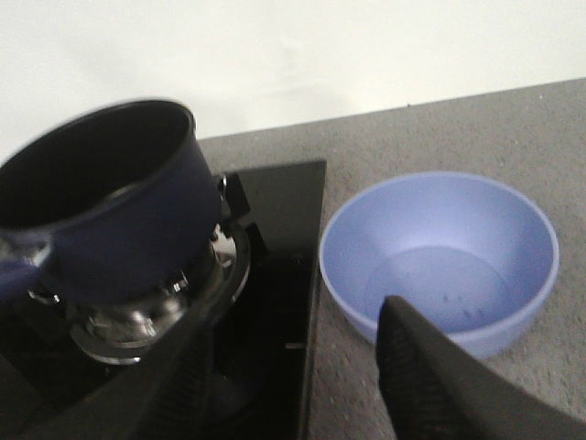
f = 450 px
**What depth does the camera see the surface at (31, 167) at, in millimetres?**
Estimated at 386 mm.

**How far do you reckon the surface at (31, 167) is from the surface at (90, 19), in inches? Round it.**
10 in

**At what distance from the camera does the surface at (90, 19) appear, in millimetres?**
Depth: 546 mm.

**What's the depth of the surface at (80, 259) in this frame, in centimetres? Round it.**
That's 30 cm.

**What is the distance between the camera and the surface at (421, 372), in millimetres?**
Close to 84 mm.

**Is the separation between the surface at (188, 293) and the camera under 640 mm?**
Yep

